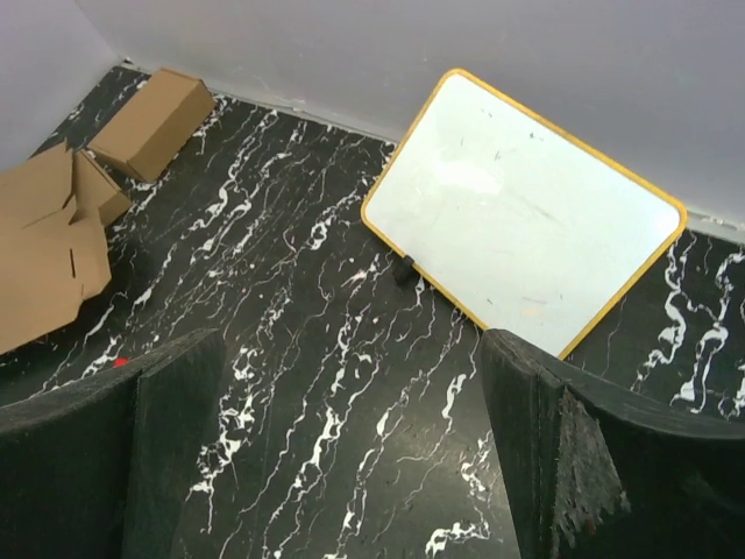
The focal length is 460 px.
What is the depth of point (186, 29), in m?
0.714
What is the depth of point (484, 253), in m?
0.503
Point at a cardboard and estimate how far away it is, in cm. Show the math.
Location: (137, 142)
Edges: (117, 168), (195, 78)
Apparent size = sqrt((195 - 117)**2 + (168 - 78)**2) = 119 px
Actual size ~ 18.8 cm
Depth = focal length * actual size / apparent size = 460 * 18.8 / 119 = 72.7 cm
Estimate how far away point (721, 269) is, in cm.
51.4
